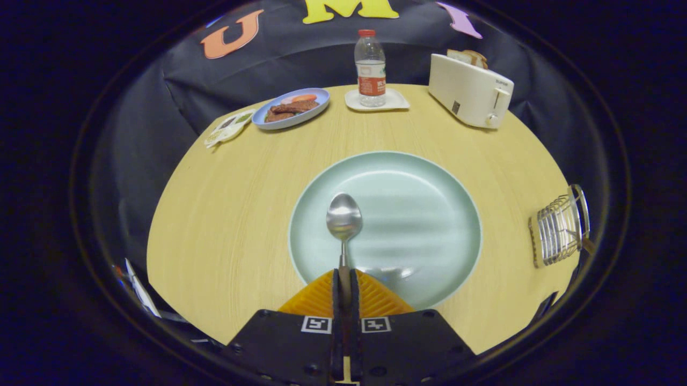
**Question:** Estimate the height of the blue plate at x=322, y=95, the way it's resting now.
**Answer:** ~3.1 cm.

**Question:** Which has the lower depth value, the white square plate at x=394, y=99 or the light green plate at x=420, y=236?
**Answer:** The light green plate.

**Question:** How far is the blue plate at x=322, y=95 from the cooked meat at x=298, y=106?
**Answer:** ~9.4 cm.

